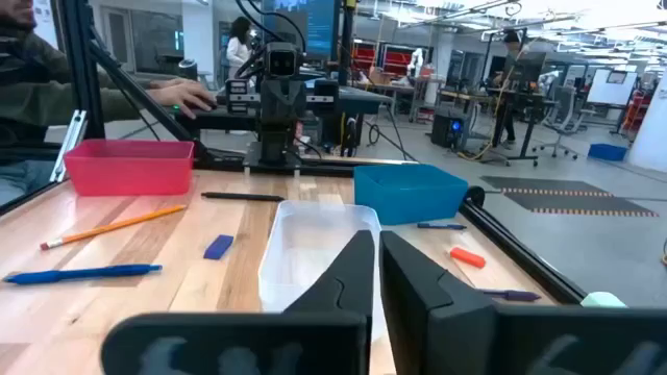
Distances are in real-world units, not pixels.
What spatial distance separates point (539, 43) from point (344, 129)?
13.793ft

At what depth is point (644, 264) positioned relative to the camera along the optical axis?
2299mm

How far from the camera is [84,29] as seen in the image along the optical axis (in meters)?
0.601

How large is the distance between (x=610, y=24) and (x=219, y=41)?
4.929 metres

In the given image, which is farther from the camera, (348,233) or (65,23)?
(65,23)

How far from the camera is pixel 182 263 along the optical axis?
16.02 inches

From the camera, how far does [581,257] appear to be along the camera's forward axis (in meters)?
2.289

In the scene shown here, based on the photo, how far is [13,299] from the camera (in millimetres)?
322

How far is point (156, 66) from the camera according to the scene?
4144 mm

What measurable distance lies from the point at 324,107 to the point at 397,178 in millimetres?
207

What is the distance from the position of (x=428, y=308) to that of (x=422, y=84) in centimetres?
506.3

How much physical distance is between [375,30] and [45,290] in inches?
187.11

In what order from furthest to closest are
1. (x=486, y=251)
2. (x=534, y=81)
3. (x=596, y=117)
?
(x=596, y=117)
(x=534, y=81)
(x=486, y=251)

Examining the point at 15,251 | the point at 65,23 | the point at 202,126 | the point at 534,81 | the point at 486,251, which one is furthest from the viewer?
the point at 534,81

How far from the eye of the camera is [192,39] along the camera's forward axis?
4116mm

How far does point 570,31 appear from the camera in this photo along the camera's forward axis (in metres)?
4.351

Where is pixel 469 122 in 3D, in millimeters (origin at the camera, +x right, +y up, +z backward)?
(1828, 929, -4705)

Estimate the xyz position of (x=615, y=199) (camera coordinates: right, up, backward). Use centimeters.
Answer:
(295.5, -11.1, -357.3)

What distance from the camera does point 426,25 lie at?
4.519 meters

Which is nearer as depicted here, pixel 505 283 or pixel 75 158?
pixel 505 283

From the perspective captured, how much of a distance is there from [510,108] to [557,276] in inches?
172.05

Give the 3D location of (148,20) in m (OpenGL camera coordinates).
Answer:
(-2.256, 2.007, -3.984)

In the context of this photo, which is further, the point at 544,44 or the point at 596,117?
the point at 596,117
